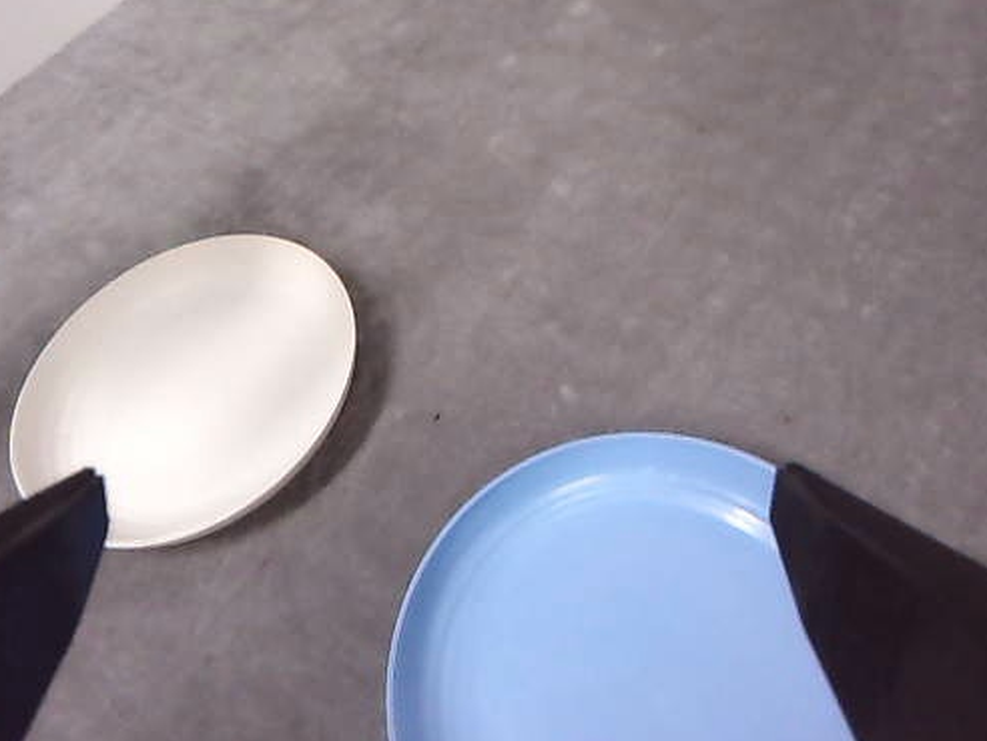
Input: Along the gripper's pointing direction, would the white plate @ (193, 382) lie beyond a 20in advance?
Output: no
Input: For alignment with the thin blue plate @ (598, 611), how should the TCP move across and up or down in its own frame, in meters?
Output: 0.065 to the right and 0.193 down
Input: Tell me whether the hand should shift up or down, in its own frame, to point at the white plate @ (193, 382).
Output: down
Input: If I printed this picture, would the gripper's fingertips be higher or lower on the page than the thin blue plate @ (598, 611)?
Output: higher
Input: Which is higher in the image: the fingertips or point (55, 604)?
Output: the fingertips
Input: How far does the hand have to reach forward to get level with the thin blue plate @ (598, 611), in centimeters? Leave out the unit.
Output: 19.6
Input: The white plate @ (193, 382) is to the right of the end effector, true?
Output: no
